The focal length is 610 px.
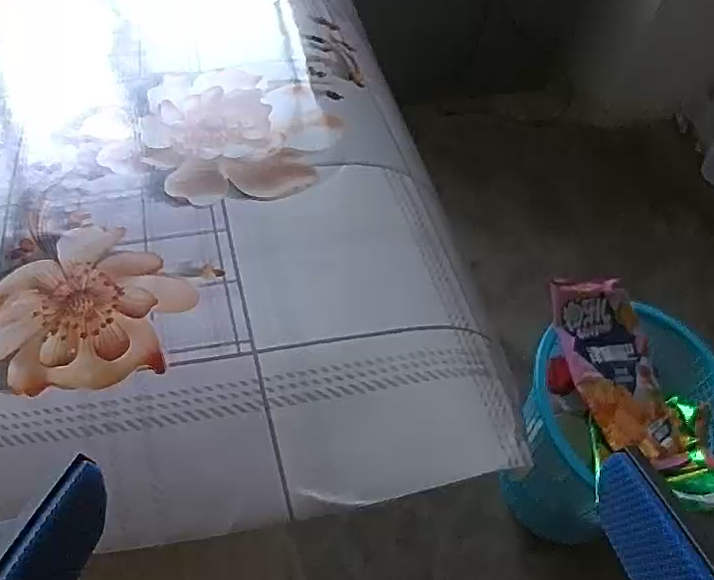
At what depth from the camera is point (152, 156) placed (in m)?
0.273

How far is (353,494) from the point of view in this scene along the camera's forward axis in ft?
0.623

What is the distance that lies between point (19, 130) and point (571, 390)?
50.4 cm

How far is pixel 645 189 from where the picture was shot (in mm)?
1129

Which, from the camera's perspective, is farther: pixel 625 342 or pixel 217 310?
pixel 625 342

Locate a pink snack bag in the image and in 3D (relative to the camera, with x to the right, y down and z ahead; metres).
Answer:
[613, 363], at (0.257, 0.074, 0.576)

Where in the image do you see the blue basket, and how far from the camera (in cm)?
[636,423], 54.5 cm

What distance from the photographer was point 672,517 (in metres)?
0.085

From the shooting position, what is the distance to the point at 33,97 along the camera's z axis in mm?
294

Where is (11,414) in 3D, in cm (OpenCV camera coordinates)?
(-11.8, 4.2, 18.2)

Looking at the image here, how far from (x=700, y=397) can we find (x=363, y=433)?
0.552m

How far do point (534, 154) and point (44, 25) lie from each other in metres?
0.960

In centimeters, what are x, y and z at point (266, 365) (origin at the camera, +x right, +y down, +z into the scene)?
(-3.2, 2.6, 21.1)

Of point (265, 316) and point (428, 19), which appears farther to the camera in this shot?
point (428, 19)

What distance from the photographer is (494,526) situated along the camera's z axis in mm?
665

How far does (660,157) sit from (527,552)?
0.967 m

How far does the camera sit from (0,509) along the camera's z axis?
0.164 metres

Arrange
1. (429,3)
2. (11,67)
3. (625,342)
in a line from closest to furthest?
1. (11,67)
2. (625,342)
3. (429,3)

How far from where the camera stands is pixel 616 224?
1.037 meters
